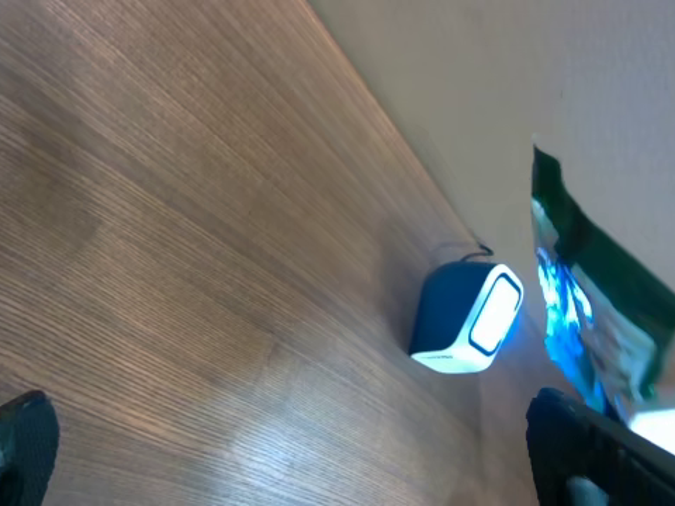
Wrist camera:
camera range to the spot at column 370, row 374	18 inches.
the spot at column 412, row 437 distance to camera	20 inches.
camera proximity the spot at column 276, row 70 vs the spot at column 634, row 397	The spot at column 634, row 397.
range to the spot at column 374, row 190	19 inches.
the spot at column 445, row 381 distance from lens	22 inches.
the spot at column 370, row 374–the spot at column 634, row 397 distance	9 inches.
the spot at column 189, row 250 depth estimate	12 inches.
